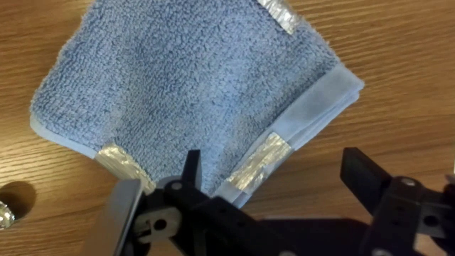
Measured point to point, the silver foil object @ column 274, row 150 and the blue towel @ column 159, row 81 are 0.096 meters apart.
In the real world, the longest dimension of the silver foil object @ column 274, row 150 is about 0.051 meters.
